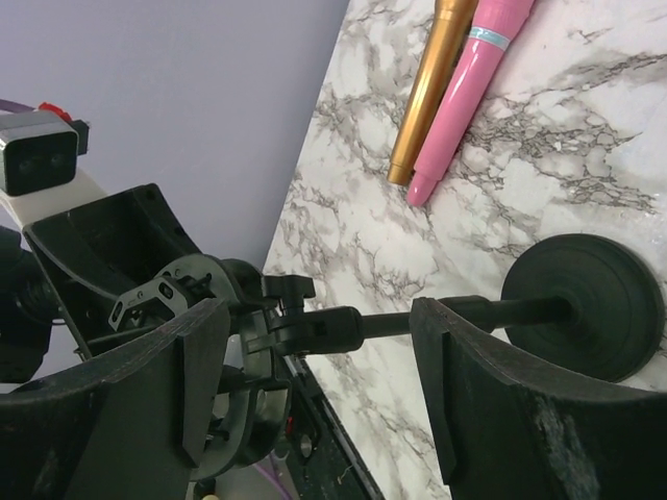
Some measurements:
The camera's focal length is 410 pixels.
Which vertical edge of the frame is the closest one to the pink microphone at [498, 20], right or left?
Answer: right
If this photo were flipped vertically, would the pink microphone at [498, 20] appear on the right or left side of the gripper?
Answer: right
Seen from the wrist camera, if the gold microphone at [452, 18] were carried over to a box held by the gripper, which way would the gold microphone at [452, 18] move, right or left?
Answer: left
